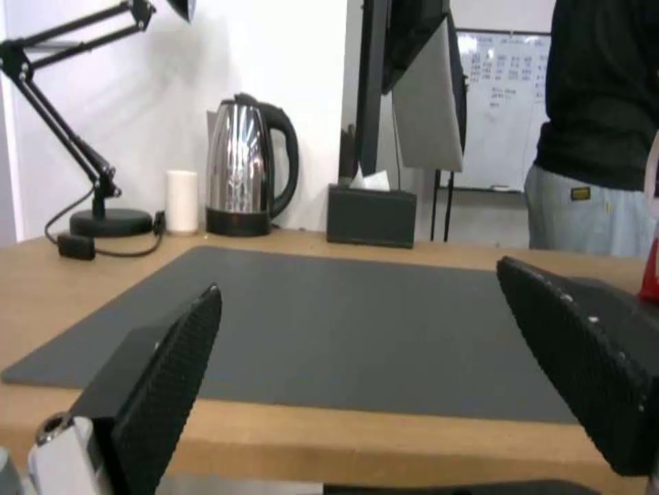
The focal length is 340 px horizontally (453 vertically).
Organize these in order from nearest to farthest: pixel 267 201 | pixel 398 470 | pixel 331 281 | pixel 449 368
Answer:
pixel 398 470 < pixel 449 368 < pixel 331 281 < pixel 267 201

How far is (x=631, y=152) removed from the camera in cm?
96.3

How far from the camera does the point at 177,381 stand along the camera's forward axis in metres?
0.087

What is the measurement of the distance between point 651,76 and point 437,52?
2.781ft

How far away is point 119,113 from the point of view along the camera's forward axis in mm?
828

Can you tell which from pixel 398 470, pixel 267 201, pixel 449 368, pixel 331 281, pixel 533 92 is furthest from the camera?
pixel 533 92

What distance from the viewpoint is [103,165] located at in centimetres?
66.5

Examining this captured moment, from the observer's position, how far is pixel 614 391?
0.073 metres

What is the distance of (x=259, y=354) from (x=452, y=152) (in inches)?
64.13

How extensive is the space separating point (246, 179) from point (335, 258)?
238 millimetres

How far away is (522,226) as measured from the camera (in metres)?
2.825

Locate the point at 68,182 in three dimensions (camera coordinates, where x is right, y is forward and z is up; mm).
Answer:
(-679, 866, 136)

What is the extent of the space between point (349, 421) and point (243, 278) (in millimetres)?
294

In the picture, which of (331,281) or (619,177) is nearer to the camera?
(331,281)

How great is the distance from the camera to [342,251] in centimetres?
68.3

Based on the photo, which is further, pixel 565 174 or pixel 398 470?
pixel 565 174

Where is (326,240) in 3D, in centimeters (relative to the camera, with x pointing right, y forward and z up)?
(-0.4, 76.6, 1.9)

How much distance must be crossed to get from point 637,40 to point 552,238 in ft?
1.499

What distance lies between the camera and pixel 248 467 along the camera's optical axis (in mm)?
207

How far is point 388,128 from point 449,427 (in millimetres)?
2701

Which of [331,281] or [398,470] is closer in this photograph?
[398,470]

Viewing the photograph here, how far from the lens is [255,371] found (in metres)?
0.276

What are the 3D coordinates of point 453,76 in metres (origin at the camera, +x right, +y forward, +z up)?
(0.618, 1.642, 0.647)
